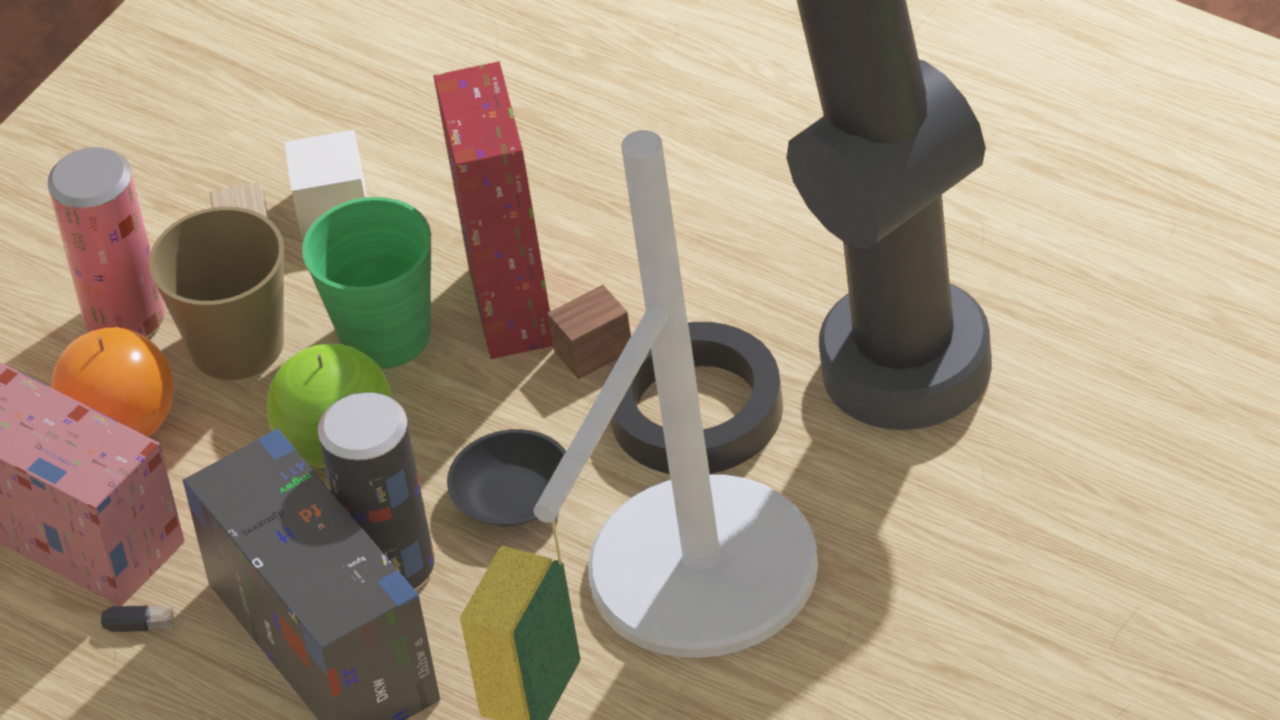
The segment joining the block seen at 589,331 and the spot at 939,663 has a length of 0.3 meters.
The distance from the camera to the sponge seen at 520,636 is 2.9 meters.
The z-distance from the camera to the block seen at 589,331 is 3.3 meters.
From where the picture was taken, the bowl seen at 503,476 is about 3.2 meters away.
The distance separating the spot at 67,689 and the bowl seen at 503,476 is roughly 0.3 meters.
